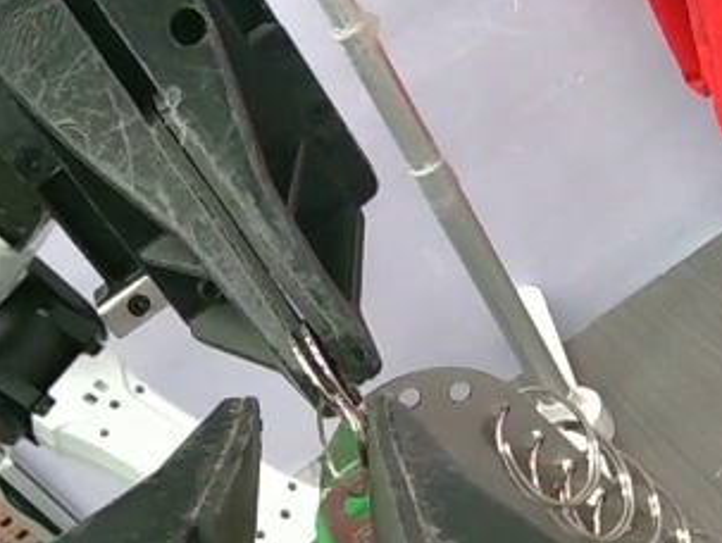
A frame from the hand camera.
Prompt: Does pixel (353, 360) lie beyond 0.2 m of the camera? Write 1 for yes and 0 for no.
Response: 0

